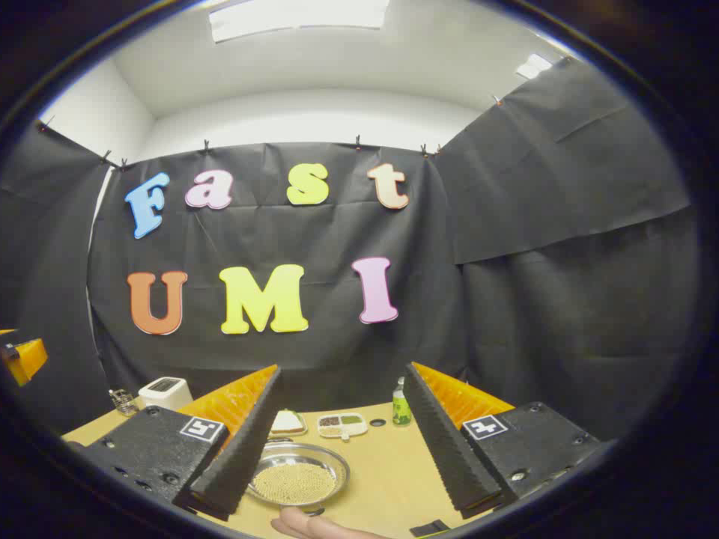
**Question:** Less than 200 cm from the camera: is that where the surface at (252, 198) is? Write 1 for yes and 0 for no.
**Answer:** 1

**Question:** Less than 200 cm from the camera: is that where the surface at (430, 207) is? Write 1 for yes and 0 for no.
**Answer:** 1

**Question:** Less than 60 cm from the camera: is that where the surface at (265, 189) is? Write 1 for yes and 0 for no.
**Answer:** 0

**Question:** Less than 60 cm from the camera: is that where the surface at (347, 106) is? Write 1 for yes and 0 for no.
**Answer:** 0

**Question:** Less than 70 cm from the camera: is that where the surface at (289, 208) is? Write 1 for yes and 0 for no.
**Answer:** 0

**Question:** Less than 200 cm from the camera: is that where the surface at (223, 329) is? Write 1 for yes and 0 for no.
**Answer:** 1

